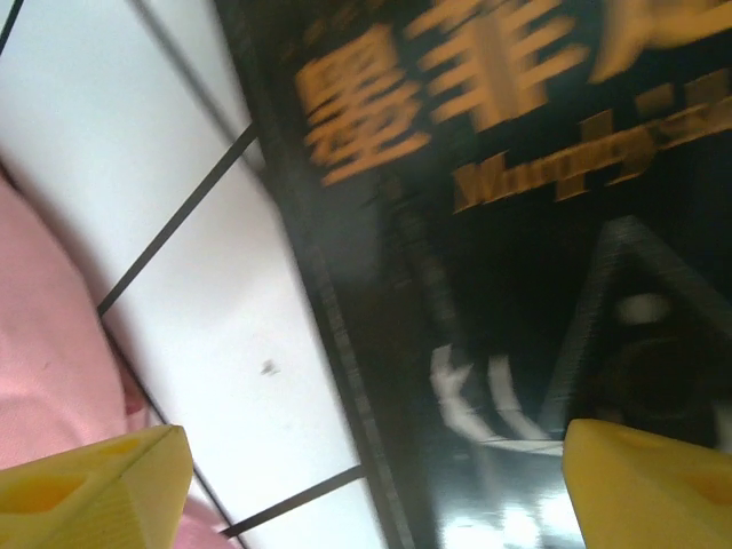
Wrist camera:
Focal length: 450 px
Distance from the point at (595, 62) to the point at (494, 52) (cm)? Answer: 1.8 cm.
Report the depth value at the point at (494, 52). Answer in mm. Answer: 85 mm.
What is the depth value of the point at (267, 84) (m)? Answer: 0.109 m.
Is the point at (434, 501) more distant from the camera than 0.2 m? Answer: No.
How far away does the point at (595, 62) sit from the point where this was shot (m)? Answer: 0.079 m.
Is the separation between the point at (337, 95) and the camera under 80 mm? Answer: No.
